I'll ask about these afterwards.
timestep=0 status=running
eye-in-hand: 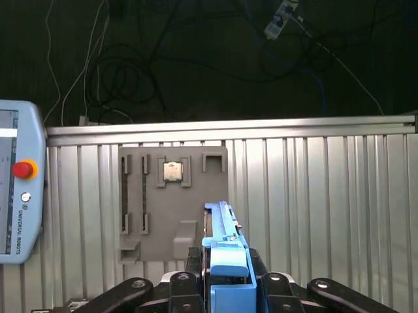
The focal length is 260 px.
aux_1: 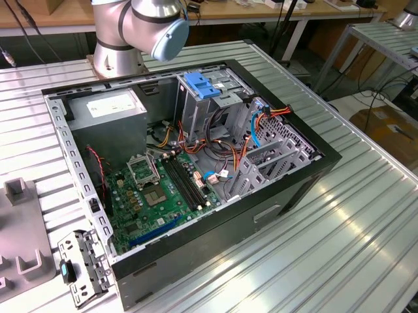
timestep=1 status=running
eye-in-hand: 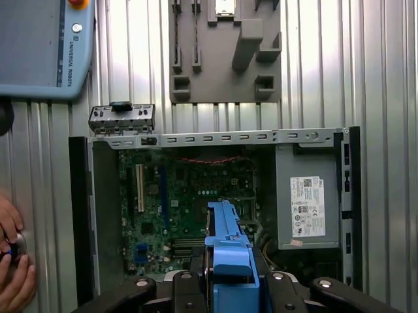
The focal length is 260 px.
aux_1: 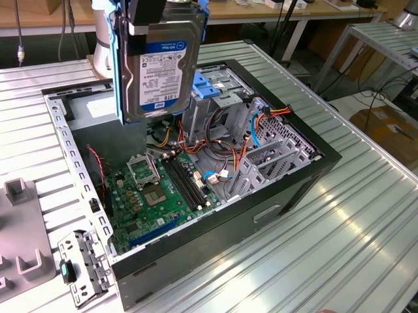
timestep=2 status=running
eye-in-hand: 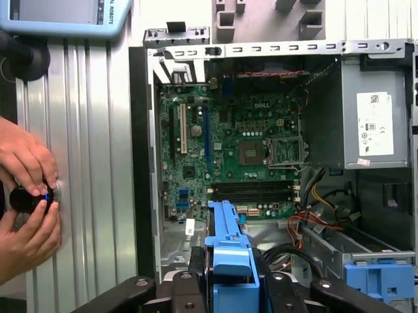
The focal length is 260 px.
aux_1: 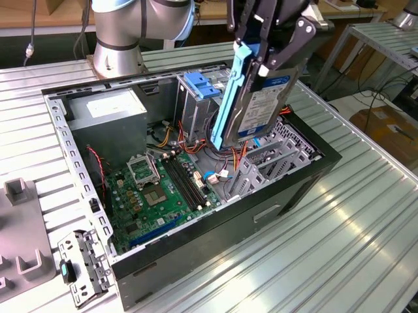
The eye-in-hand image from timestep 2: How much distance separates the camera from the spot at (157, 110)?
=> 17.6 in
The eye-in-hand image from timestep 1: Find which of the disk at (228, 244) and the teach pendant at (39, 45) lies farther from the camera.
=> the teach pendant
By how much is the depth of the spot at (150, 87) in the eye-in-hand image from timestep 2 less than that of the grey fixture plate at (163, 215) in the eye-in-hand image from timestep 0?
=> 7.1 in
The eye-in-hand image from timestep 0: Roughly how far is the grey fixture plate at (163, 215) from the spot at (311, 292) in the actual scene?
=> 16.0 in
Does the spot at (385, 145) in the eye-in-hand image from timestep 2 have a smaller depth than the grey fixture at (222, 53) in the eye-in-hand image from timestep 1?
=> yes
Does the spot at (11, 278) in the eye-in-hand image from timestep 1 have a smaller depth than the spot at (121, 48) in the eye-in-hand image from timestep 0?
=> yes
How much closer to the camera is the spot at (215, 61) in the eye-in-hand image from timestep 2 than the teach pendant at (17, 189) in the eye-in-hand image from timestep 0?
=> 5.4 in
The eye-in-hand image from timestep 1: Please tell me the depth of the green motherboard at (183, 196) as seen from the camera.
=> 18.5 in
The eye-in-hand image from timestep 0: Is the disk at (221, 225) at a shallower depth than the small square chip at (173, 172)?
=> yes
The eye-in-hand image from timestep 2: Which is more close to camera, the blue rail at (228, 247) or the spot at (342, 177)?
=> the blue rail at (228, 247)
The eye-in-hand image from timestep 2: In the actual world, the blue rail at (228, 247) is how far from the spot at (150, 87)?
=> 9.2 in
